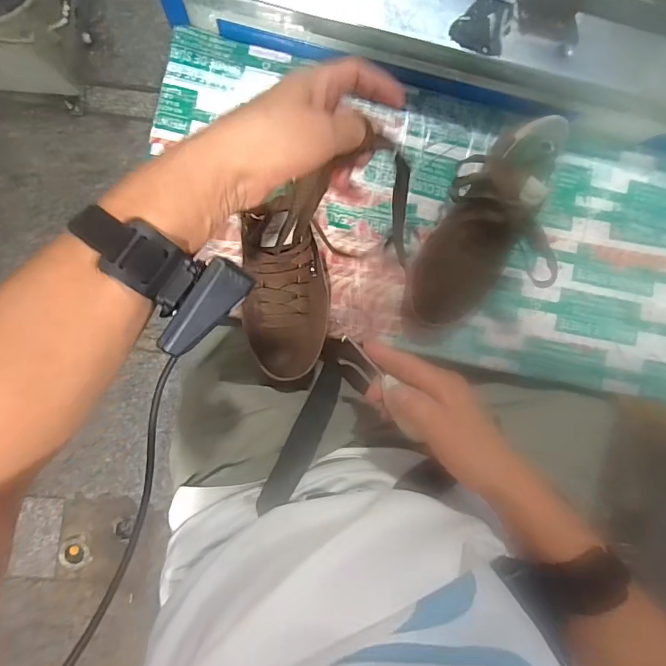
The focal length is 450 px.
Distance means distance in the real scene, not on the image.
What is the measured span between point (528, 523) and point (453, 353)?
225 mm

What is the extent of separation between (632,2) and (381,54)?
0.892 feet

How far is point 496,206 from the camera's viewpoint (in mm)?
448

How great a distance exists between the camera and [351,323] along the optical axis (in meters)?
0.535

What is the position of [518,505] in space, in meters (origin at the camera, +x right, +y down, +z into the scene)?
(0.143, 0.130, 0.371)

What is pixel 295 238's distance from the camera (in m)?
0.418

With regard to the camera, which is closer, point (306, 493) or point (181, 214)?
point (181, 214)

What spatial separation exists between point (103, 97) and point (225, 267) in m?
1.145

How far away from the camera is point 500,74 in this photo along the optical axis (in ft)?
1.539

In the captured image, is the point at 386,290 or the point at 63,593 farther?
the point at 63,593

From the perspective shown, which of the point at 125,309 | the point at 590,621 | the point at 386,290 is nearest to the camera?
the point at 125,309

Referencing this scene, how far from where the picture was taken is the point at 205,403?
47.4 centimetres

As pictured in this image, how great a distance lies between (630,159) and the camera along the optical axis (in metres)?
0.559

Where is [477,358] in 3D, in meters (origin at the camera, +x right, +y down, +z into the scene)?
(0.175, 0.026, 0.561)

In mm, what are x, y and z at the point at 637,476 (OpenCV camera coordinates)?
(1021, 466, 1611)

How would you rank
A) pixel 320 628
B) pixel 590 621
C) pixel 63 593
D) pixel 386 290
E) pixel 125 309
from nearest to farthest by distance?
pixel 125 309, pixel 320 628, pixel 590 621, pixel 386 290, pixel 63 593

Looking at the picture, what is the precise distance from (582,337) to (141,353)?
1.019 metres

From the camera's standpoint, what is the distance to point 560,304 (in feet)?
1.831

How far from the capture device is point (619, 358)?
57.5cm

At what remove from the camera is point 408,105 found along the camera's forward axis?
521mm

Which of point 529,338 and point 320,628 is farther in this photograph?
point 529,338

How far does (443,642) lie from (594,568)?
5.80 inches

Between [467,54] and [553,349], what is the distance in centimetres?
35.4
